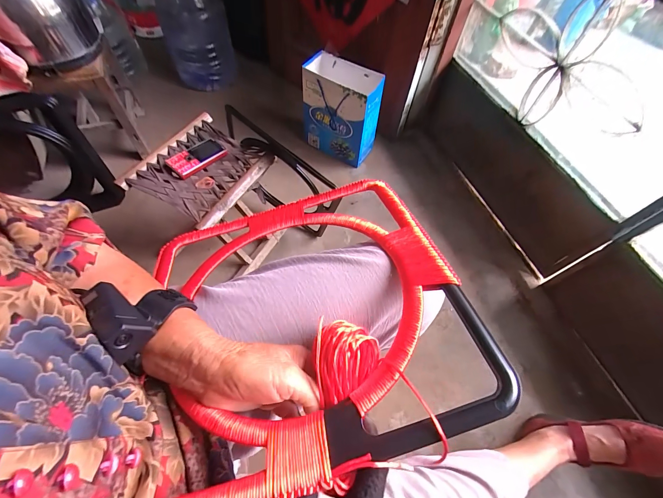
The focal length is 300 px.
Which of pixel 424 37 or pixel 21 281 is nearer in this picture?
pixel 21 281

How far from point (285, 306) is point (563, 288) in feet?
2.72

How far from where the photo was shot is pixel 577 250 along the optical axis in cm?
75.2

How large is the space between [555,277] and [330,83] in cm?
85.4

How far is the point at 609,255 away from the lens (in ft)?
2.21

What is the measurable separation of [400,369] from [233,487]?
5.82 inches

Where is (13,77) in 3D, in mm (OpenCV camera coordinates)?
(-755, -407, 706)

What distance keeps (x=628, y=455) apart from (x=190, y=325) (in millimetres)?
777

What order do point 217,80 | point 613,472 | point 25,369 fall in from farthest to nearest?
point 217,80, point 613,472, point 25,369

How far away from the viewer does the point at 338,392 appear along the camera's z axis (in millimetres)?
243

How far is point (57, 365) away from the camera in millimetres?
180

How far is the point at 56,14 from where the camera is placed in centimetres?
72.3

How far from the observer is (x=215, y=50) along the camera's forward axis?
121.4 cm

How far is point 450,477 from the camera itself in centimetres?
48.5

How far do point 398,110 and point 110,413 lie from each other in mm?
1129

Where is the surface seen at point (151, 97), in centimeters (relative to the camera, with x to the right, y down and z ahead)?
(-80.7, -67.9, 133.5)

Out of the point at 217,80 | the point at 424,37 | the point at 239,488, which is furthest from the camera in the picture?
the point at 217,80

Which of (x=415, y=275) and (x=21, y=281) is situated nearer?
(x=21, y=281)

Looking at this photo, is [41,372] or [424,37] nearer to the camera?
[41,372]

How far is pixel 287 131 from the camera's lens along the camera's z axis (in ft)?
3.96

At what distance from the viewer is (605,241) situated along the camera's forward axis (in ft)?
2.22

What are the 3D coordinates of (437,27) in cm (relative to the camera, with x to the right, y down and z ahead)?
(30.0, -62.6, 84.0)

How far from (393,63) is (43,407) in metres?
1.05
